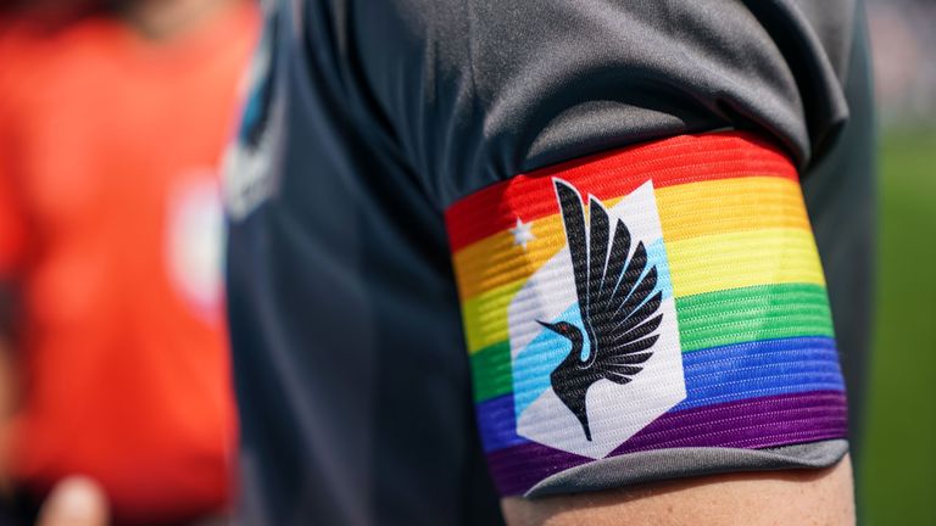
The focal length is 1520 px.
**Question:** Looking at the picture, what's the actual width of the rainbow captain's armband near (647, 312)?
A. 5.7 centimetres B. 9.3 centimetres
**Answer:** B

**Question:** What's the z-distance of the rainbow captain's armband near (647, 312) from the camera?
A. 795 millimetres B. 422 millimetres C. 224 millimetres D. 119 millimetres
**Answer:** B

